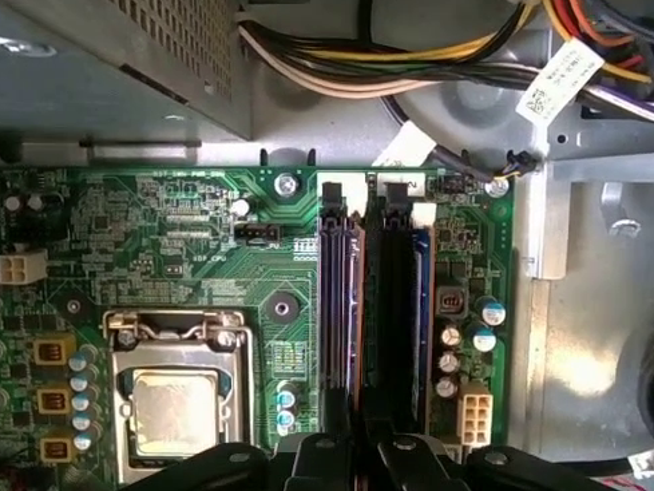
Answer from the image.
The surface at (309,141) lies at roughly 0.190 metres from the camera.
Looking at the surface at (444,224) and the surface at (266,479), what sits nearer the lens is the surface at (266,479).
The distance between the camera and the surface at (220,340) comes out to 0.187 metres.
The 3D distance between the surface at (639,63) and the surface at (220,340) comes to 0.163 metres.
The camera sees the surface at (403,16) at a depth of 0.185 metres.
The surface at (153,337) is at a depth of 0.187 metres.
